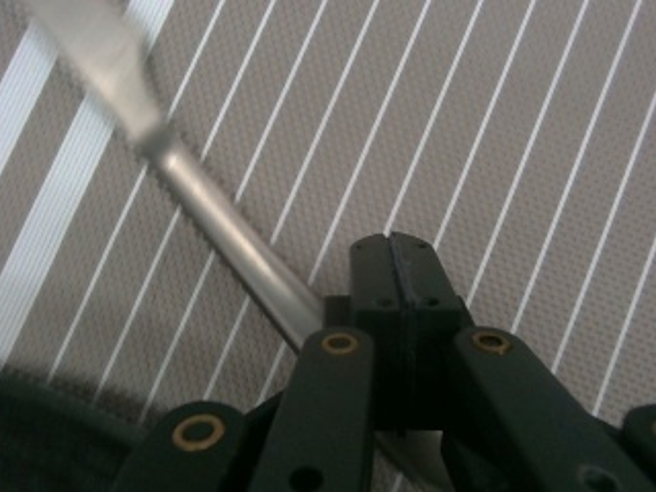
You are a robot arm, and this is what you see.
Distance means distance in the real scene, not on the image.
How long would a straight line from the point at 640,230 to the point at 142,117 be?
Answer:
About 0.132 m
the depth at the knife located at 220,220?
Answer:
About 0.115 m
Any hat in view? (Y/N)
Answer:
N
